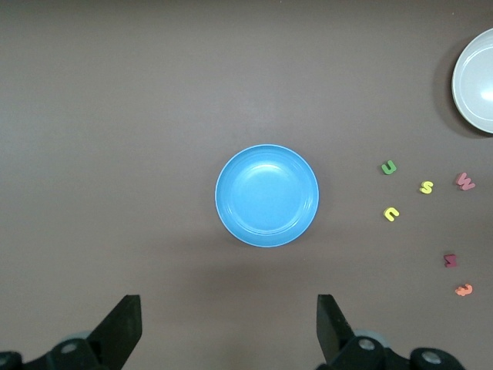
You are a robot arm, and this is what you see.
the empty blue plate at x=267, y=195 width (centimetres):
19.7
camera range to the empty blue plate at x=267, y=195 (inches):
23.1
